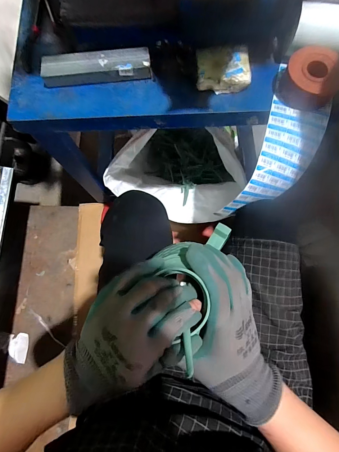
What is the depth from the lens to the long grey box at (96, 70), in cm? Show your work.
Edge pixels: (39, 73), (150, 64)
Physical span parallel to the image plane ≈ 21.1 cm
Span in the image = √((150 - 39)² + (73 - 64)²) = 111 px
Focal length ≈ 240 px
Depth = focal length × physical span / span in the image = 240 × 21.1 / 111 = 45.6 cm
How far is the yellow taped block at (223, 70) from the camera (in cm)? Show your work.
Edge pixels: (196, 70), (250, 70)
Physical span parallel to the image plane ≈ 10.2 cm
Span in the image = 250 - 196 = 54 px
Depth = focal length × physical span / span in the image = 240 × 10.2 / 54 = 45.3 cm
